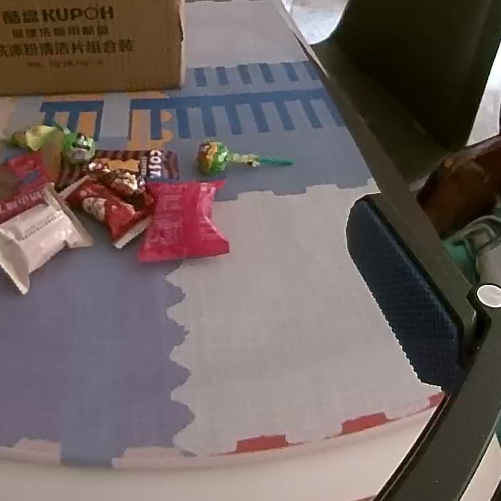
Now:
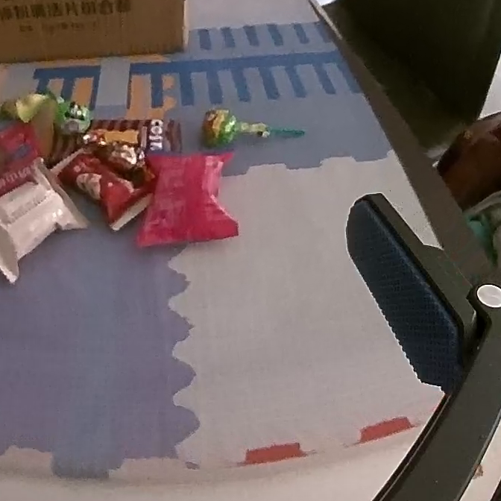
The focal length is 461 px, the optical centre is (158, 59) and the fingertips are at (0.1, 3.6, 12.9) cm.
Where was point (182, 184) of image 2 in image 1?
[179, 207]
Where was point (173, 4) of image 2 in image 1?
[171, 45]
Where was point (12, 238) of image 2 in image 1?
[24, 253]
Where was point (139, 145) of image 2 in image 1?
[139, 172]
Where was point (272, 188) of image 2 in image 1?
[261, 212]
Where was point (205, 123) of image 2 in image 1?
[200, 154]
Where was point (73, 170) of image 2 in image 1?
[79, 194]
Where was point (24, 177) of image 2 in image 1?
[35, 199]
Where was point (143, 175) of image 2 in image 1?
[143, 200]
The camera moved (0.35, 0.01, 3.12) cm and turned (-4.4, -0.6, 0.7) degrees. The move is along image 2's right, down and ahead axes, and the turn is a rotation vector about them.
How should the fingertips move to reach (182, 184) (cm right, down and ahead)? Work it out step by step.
Same point in image 1: (179, 207)
Lens distortion: too large to triangulate
Depth by eye ≈ 25.1 cm
Right of the camera ≈ 1.3 cm
Down from the camera ≈ 7.0 cm
Offset = (right, down, depth) − fingertips = (1.3, 7.0, 25.1) − (0.1, 3.6, 12.9) = (1.2, 3.4, 12.2) cm
Is that point where the fingertips would close? no
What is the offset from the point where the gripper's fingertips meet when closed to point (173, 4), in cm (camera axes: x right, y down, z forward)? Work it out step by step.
Same point in image 1: (171, 45)
Lens distortion: small
Corrected for the turn = (171, 45) rotated by (4.4, 0.6, -0.7) degrees = (176, 9)
Parallax in y = 9 − 4 = 5 px, too small to triangulate
Depth by eye ≈ 38.2 cm
Right of the camera = (x − centre x) × depth ÷ focal length = (173 − 158) × 38.2 ÷ 461 = 1.2 cm
Down from the camera = (y − centre y) × depth ÷ focal length = (4 − 59) × 38.2 ÷ 461 = -4.6 cm
Offset = (right, down, depth) − fingertips = (1.2, -4.6, 38.2) − (0.1, 3.6, 12.9) = (1.1, -8.2, 25.3) cm
Is that point where the fingertips would close? no
